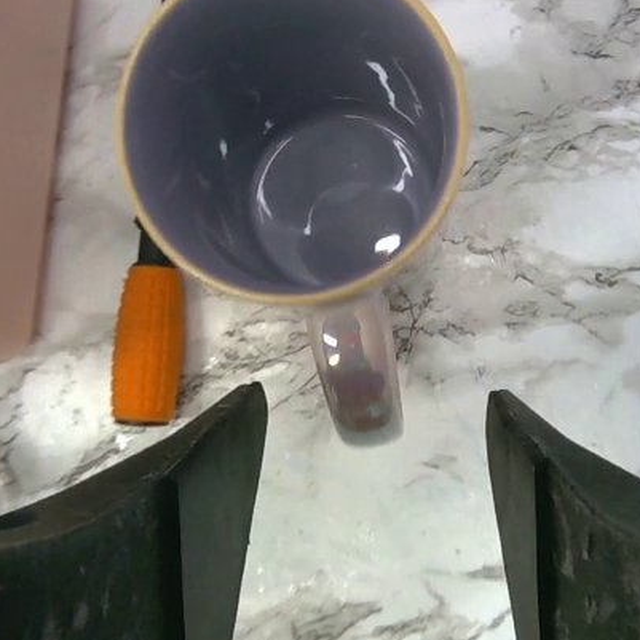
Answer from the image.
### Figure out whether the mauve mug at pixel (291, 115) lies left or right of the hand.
Left

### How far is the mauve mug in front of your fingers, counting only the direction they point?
5.1 in

